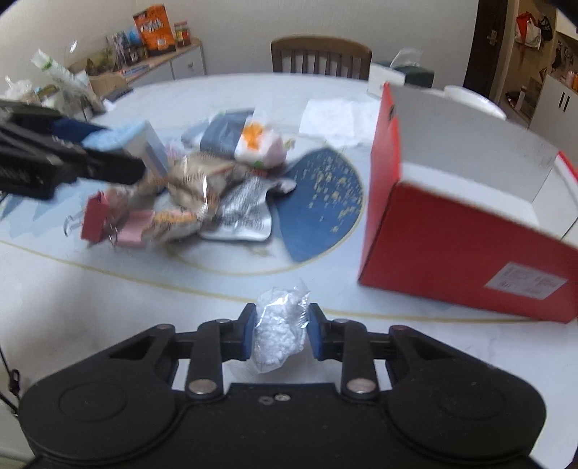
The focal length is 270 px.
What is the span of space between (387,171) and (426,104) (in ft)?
0.58

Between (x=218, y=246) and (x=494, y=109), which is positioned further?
(x=494, y=109)

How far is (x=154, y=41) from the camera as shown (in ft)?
2.71

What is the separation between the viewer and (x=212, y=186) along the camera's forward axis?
0.822 ft

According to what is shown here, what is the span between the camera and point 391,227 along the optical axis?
158 mm

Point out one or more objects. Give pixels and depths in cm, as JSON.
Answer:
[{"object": "red binder clip", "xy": [96, 217], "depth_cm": 23.9}, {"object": "open red box", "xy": [452, 260], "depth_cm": 15.9}]

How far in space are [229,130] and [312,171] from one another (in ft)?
0.36

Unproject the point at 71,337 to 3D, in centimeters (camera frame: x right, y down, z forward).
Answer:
(-20.2, 8.7, 18.7)

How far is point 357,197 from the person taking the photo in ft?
0.94

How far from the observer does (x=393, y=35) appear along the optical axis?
83.6 centimetres

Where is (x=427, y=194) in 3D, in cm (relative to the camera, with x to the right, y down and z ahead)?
(7.7, -2.8, 12.8)

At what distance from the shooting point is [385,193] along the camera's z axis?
0.16 m

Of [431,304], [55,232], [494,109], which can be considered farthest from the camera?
[494,109]

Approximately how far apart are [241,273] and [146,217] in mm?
131

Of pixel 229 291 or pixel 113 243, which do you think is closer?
pixel 229 291

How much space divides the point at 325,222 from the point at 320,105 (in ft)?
0.95

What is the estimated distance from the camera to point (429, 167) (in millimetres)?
316

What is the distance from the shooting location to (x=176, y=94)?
0.54 meters
